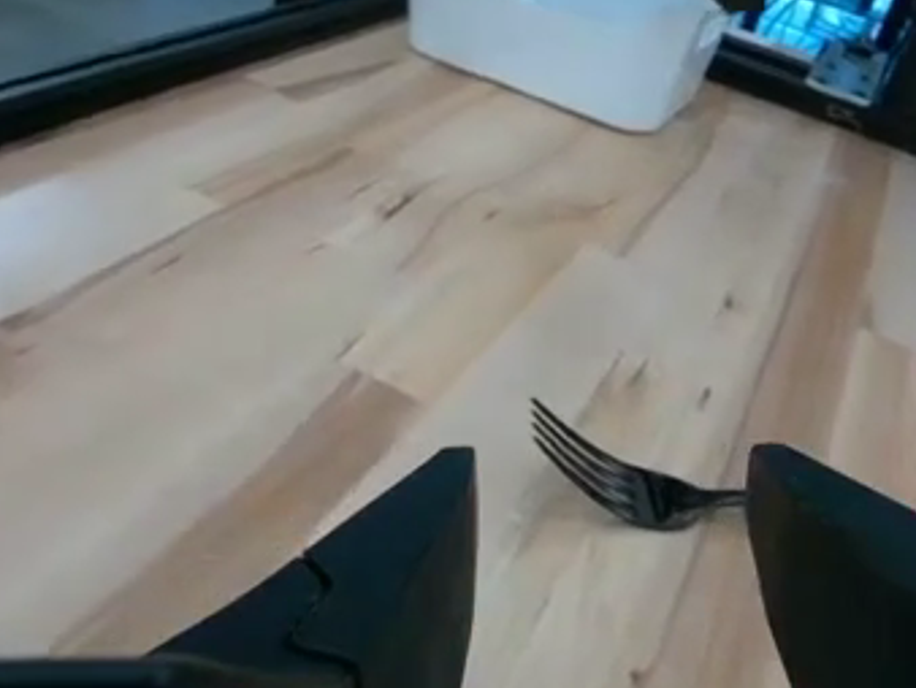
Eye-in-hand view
Operator: the lone fork at (613,488) less than 10 centimetres from the end effector fingertips
(Y/N)
Robot: N
